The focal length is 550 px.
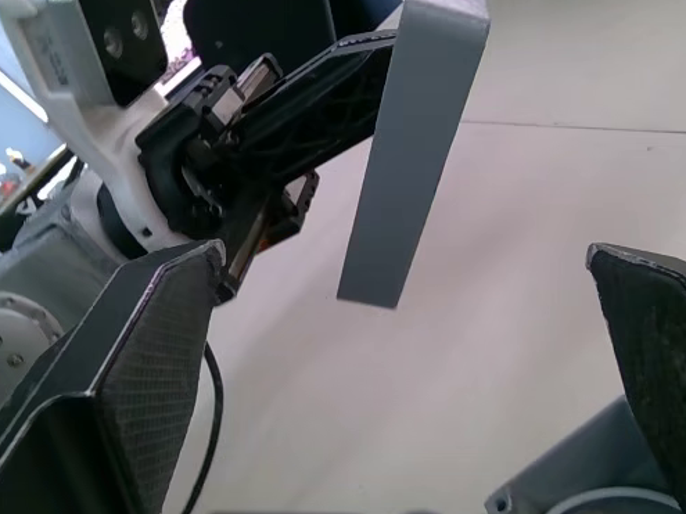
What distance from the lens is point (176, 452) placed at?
0.274 ft

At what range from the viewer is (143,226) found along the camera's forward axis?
18.4 centimetres

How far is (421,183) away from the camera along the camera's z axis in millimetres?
108

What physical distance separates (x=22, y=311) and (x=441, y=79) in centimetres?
19.2

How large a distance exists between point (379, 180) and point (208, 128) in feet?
0.27

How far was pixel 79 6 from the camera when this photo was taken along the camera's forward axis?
15.2 centimetres

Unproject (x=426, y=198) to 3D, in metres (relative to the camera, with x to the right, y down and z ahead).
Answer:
(0.017, -0.012, 0.109)

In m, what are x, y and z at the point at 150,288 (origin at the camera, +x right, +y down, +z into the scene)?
(-0.026, 0.004, 0.075)

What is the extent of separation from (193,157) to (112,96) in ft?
0.10

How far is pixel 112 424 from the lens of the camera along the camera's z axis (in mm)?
62

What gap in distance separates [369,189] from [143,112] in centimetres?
11.5

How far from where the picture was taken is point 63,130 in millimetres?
175

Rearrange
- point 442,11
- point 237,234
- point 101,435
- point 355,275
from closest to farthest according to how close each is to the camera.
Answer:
point 101,435, point 442,11, point 355,275, point 237,234

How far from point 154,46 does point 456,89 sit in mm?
136

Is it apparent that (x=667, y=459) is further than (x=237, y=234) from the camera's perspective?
No

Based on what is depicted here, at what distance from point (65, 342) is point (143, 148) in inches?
4.95

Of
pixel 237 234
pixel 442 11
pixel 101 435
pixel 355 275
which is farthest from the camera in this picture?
pixel 237 234

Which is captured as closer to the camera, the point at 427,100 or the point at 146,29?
the point at 427,100

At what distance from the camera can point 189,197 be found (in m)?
0.18

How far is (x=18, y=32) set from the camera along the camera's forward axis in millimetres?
157

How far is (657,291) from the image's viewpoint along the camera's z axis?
7.8cm

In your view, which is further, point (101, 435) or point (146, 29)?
point (146, 29)

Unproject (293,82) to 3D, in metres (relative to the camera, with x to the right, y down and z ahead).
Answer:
(-0.016, -0.055, 0.169)
